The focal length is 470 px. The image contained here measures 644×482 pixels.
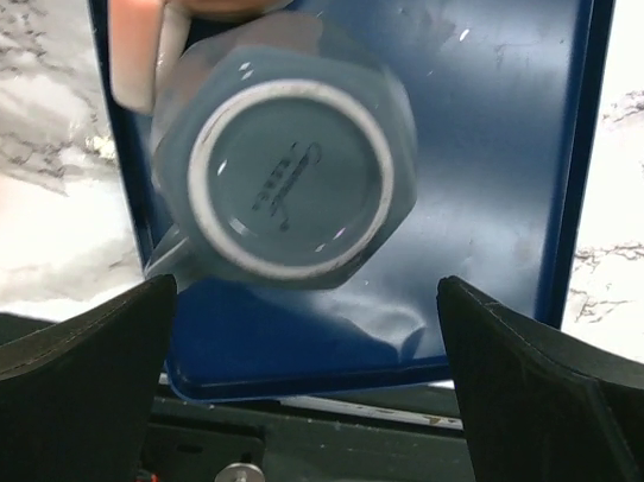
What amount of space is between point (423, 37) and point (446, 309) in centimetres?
12.7

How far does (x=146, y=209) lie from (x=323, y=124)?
0.467 feet

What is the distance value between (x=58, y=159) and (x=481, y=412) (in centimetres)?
20.1

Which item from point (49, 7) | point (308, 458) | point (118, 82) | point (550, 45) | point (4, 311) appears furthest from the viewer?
point (308, 458)

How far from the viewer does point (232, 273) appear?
11.7 cm

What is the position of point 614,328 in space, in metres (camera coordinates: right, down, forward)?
(0.177, 0.053, 0.278)

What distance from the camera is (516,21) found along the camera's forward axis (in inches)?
7.98

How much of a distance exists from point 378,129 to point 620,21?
17.8 cm

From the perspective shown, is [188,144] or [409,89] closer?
[188,144]

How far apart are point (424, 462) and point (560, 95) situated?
23.9 centimetres

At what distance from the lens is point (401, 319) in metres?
0.257

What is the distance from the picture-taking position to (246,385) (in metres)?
0.261

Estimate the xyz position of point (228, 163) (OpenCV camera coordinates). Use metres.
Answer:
(-0.021, -0.018, 0.104)

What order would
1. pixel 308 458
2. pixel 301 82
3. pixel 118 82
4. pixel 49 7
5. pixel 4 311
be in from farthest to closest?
pixel 308 458 → pixel 4 311 → pixel 49 7 → pixel 118 82 → pixel 301 82

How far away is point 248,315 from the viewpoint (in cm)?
24.7

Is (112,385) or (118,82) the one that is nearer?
(112,385)

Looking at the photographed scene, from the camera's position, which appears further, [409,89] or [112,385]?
[409,89]

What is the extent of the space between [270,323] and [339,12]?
0.511 feet

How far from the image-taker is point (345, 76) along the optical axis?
102mm

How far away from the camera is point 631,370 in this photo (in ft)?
0.244

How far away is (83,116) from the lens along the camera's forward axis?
0.203 meters

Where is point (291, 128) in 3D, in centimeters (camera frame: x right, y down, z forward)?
(-0.7, -2.5, 10.3)

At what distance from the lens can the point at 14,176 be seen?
21.1cm
